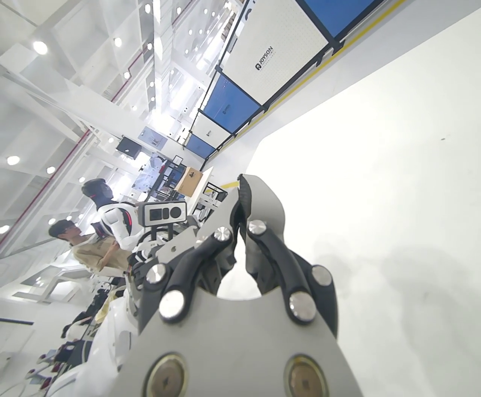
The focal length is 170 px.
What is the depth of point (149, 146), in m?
4.463
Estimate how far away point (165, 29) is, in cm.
377.0
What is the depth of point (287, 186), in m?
0.416
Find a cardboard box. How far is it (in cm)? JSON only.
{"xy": [188, 184], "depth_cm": 168.0}
